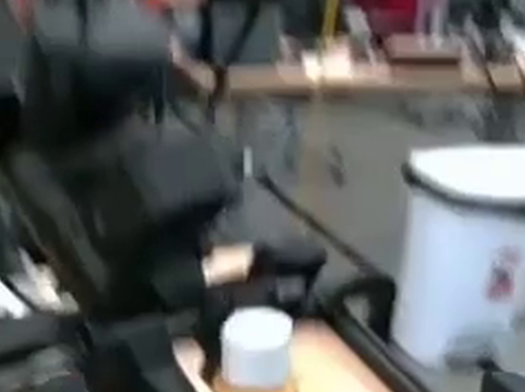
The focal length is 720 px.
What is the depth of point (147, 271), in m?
0.31
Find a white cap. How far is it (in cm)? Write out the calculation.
Position in the image: (260, 326)
Opposite edges: (256, 308), (256, 388)
Span in the image = 388 - 308 = 80 px
Real span ≈ 3.0 cm
Distance = focal length × real span / span in the image = 720 × 3.0 / 80 = 27.0 cm
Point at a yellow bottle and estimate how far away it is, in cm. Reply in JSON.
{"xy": [255, 386], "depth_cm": 27.0}
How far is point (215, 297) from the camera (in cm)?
32.5
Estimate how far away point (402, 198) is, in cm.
343.7
